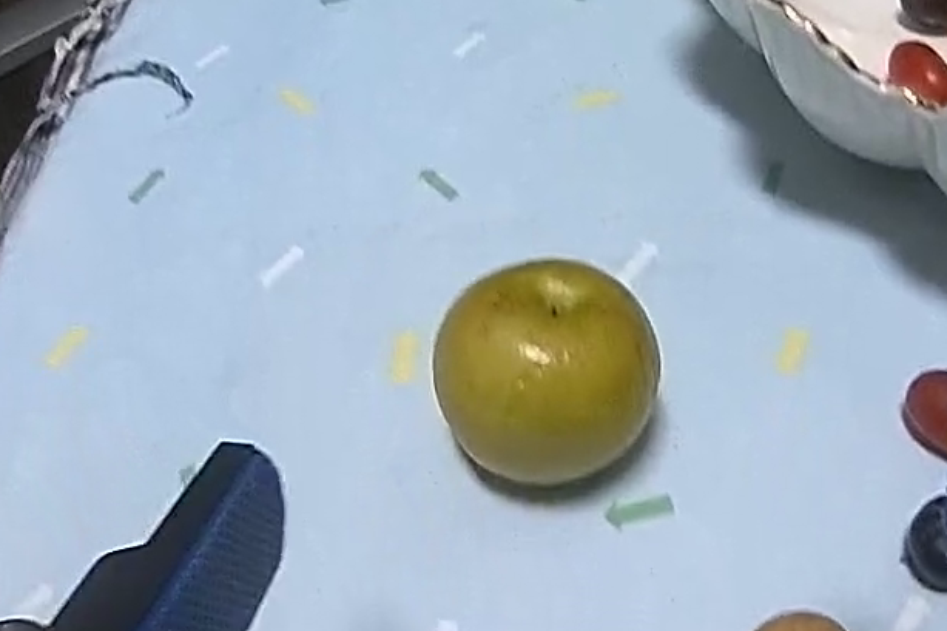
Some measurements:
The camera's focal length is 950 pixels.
width of the green apple in scene (inches) = 1.8
